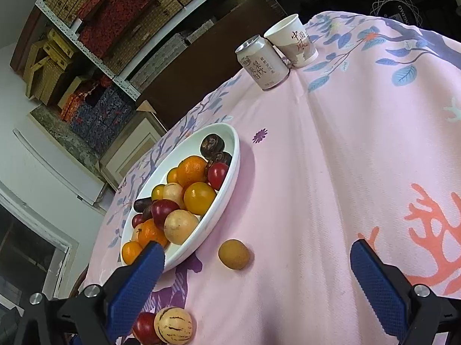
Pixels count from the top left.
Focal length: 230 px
Measured in 3D, the distance from the striped fruit @ (173, 327) to the cloth @ (351, 165) is 0.213 meters.
In this photo, of the can and the cloth, the one closer to the camera is the cloth.
The estimated width of the brown fruit @ (233, 254) is 0.030 meters.
